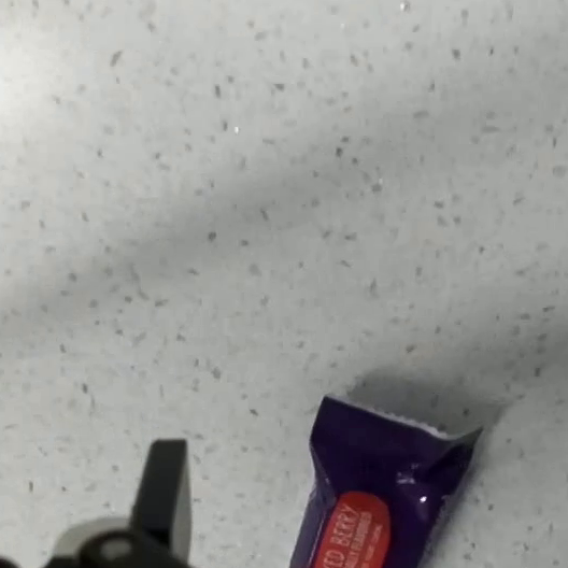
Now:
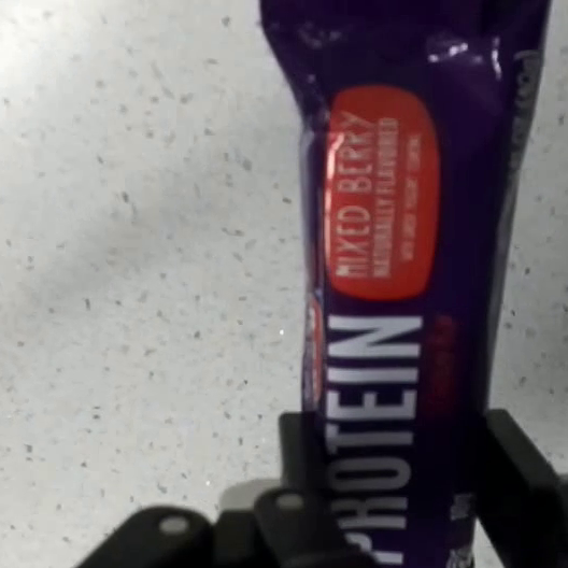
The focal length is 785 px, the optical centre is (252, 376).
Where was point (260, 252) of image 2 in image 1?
[220, 456]
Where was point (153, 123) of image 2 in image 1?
[122, 319]
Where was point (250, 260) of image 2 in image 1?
[207, 463]
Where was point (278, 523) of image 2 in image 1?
on the gripper
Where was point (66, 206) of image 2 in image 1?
[19, 387]
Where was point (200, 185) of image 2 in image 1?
[164, 385]
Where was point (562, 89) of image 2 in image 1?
[538, 341]
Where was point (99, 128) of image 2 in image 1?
[64, 317]
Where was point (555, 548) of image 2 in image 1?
on the gripper
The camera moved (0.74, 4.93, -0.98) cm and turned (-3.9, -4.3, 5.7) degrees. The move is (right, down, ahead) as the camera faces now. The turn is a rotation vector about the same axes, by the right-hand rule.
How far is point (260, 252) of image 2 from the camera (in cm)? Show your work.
Match in image 1: (220, 456)
Lens distortion: small
With the camera's turn undone = (220, 456) rotated by (3.9, 4.3, -5.7) degrees = (284, 402)
Parallax in y = 402 - 252 = 150 px
Pixels from centre = 402 - 376 = 26 px
Depth = (focal length * move down - pixels from centre * move ahead) / parallax = (785 * 4.93 - 26 * (-0.98)) / 150 = (3870.05 - (-25.48)) / 150 = 3895.53 / 150 = 26.0 cm
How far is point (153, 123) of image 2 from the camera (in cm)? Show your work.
Match in image 1: (122, 319)
Lens distortion: small
With the camera's turn undone = (122, 319) rotated by (3.9, 4.3, -5.7) degrees = (174, 276)
Parallax in y = 276 - 123 = 153 px
Pixels from centre = 276 - 376 = -100 px
Depth = (focal length * move down - pixels from centre * move ahead) / parallax = (785 * 4.93 - (-100) * (-0.98)) / 153 = (3870.05 - 98) / 153 = 3772.05 / 153 = 24.7 cm
